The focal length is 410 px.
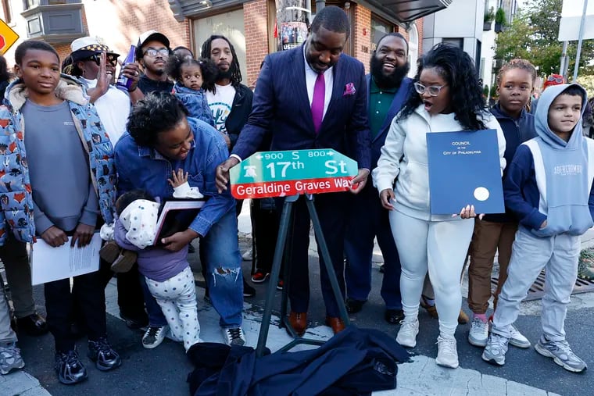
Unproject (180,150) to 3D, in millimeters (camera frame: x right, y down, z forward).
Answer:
(-673, -275, 2361)

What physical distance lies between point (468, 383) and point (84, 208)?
8.22ft

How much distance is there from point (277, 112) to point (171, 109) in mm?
669

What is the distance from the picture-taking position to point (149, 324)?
2883 mm

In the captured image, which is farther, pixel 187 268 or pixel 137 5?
pixel 137 5

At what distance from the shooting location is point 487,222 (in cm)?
275

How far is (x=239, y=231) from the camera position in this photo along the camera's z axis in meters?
5.40

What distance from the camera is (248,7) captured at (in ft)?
27.7

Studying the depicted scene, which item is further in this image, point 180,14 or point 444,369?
point 180,14

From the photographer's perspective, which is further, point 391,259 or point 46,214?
point 391,259

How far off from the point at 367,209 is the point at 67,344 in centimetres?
220

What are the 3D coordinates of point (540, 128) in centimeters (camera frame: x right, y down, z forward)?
(147, -42, 248)

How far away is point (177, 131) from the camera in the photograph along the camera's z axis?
89.3 inches

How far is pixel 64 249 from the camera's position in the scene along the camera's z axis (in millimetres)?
2402

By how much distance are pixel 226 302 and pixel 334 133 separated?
1.34 metres

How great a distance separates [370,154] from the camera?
109 inches

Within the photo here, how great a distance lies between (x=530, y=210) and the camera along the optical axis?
2396 millimetres

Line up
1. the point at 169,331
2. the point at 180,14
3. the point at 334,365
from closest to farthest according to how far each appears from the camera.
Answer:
the point at 334,365
the point at 169,331
the point at 180,14

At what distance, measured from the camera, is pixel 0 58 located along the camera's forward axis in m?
2.75

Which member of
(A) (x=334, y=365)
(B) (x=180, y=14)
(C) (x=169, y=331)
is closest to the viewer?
(A) (x=334, y=365)

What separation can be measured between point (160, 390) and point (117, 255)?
82 cm

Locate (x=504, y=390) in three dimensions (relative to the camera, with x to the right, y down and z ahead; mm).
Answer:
(1175, 1093, 2320)

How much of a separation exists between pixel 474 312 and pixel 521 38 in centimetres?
1951
